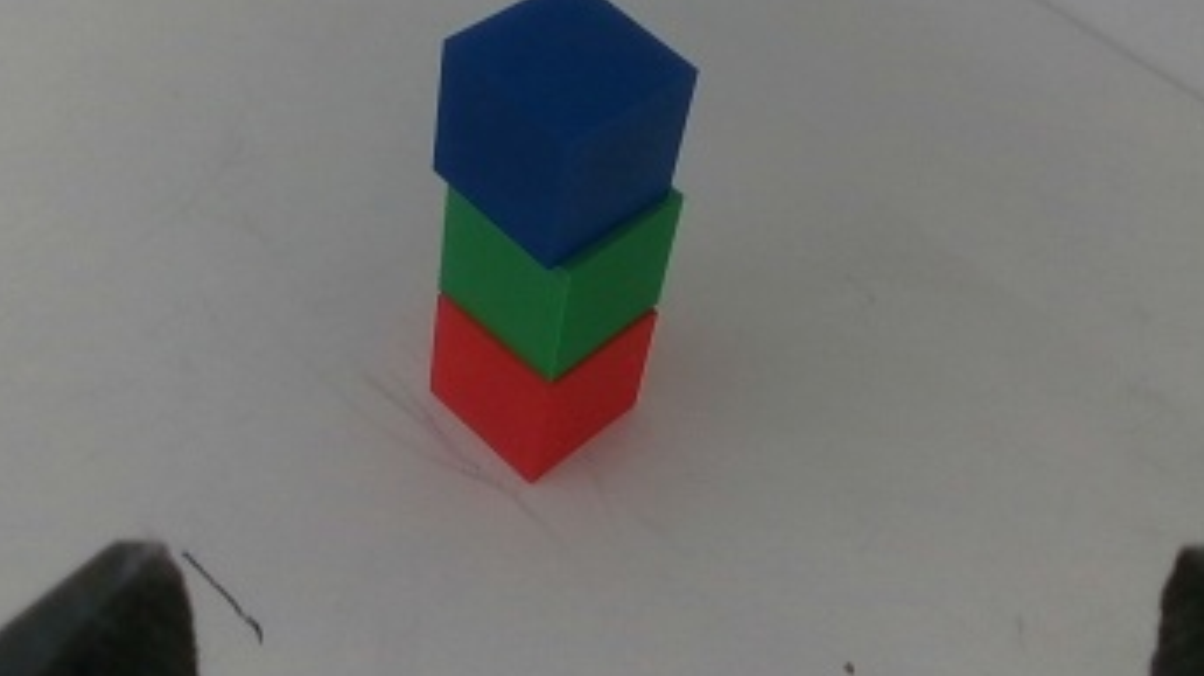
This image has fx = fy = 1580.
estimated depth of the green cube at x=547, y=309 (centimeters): 45.3
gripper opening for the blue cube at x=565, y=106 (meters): 0.073
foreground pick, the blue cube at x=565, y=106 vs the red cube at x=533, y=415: blue cube
